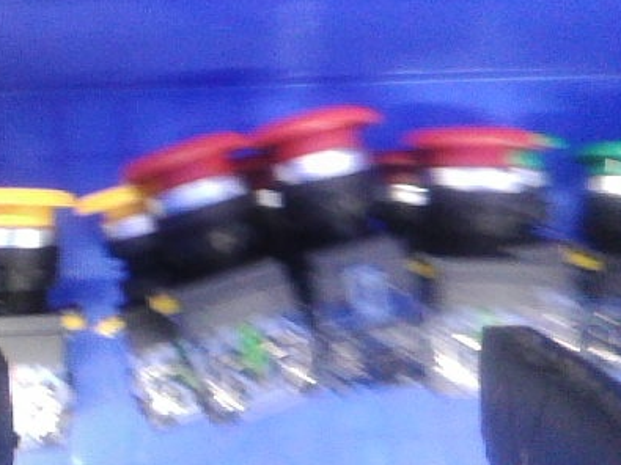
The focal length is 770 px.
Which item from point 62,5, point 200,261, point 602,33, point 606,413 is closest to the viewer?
point 606,413

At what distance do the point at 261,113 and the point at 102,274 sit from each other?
7.7cm

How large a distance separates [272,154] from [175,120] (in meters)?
0.055

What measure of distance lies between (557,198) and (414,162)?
7.6 centimetres

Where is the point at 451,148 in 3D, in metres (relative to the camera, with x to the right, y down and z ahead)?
(0.040, -0.024, 0.225)

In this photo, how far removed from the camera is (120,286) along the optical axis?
23.9 cm

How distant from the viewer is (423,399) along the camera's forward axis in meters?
0.280

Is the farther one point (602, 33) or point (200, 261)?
point (602, 33)

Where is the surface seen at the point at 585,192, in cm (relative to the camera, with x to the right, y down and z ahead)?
(9.8, -1.5, 28.6)

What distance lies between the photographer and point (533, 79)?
11.33 inches

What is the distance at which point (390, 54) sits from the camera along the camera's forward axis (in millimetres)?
245

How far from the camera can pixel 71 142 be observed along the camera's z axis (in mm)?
253

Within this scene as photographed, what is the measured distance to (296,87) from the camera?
26.5cm

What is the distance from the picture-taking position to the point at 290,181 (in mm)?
219

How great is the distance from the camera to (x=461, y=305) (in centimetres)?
22.4

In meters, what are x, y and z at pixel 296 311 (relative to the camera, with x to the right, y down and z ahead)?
(-0.004, 0.022, 0.214)

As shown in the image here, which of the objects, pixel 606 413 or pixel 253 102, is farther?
pixel 253 102

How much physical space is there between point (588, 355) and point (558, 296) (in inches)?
1.03

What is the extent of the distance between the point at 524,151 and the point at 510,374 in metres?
0.136

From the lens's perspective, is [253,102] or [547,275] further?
[253,102]

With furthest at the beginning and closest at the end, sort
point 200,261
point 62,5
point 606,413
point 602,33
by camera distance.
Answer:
point 602,33, point 200,261, point 62,5, point 606,413

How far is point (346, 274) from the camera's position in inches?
8.37

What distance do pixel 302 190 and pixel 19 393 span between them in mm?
100
